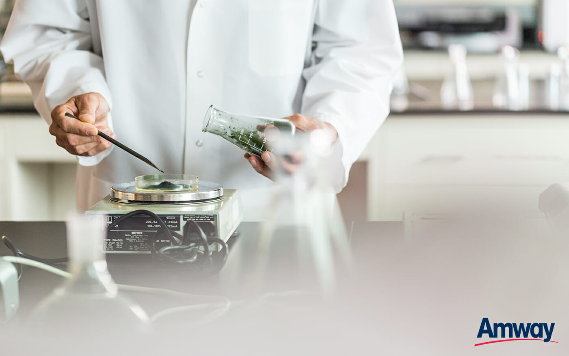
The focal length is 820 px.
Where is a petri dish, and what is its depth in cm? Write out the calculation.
Location: (166, 183)
Edge pixels: (134, 183), (197, 182)
Apparent span = √((197 - 134)² + (183 - 182)²) = 63 px
Physical span ≈ 8.9 cm
Depth = focal length · physical span / apparent span = 820 · 8.9 / 63 = 115.8 cm
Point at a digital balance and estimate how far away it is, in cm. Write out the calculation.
Location: (167, 209)
Edge pixels: (87, 215), (240, 204)
Apparent span = √((240 - 87)² + (215 - 204)²) = 153 px
Physical span ≈ 20.5 cm
Depth = focal length · physical span / apparent span = 820 · 20.5 / 153 = 109.9 cm
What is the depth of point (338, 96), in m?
1.396
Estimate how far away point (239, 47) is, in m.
1.430
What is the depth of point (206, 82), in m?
1.432
